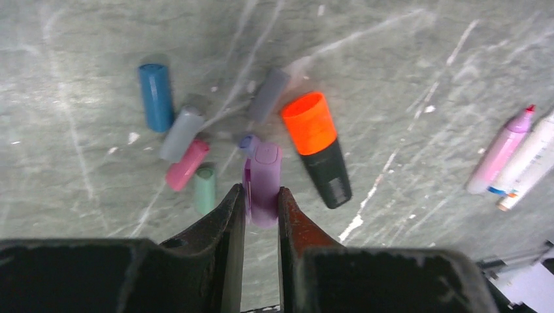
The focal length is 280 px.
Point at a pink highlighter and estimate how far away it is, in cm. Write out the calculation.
Pixel: (508, 139)
Opposite edges: (471, 193), (532, 105)
Size in the image = sqrt((532 - 471)**2 + (193 - 105)**2) = 107 px
Actual size ~ 10.2 cm
Distance from the camera = focal length * actual size / size in the image = 280 * 10.2 / 107 = 26.7 cm
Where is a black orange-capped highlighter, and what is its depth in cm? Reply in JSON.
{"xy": [306, 117], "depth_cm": 15.7}
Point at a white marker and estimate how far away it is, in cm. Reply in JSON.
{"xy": [532, 150], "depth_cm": 29.7}
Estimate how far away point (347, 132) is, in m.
0.20
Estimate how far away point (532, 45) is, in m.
0.21
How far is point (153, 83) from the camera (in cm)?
12.6
